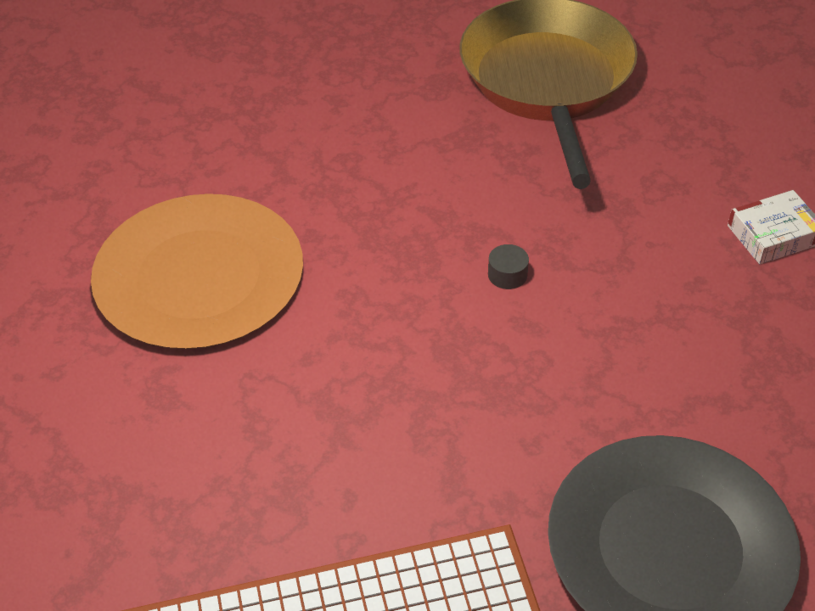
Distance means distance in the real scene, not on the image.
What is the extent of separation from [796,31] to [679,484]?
81.6 centimetres

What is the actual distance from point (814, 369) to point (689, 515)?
0.252 m

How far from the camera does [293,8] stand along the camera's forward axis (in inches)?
72.96

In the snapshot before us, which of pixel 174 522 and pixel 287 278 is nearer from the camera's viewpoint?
pixel 174 522

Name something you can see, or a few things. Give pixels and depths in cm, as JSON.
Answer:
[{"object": "box", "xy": [774, 227], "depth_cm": 150.0}, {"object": "cap", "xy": [508, 266], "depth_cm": 146.5}]

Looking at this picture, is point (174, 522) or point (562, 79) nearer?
point (174, 522)

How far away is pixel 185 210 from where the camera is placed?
1558 millimetres

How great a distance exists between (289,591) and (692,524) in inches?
15.93

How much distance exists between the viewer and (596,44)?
5.822 ft

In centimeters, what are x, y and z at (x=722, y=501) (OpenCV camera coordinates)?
(31.9, 19.9, 127.6)

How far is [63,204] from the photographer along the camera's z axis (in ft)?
5.198

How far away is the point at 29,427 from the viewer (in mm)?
1357

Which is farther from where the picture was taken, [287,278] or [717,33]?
[717,33]

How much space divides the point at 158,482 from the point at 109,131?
57.3 cm

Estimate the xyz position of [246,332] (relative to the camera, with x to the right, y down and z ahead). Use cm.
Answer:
(-18.1, 3.0, 142.1)

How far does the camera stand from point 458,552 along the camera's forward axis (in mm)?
1229

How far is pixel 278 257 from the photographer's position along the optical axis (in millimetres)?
1504

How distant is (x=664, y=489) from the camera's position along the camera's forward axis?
128.9 cm
